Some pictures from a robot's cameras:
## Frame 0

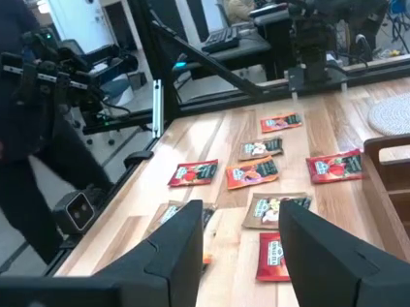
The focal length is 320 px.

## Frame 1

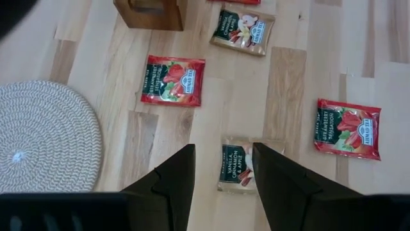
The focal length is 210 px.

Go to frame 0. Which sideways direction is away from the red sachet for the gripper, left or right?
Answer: left
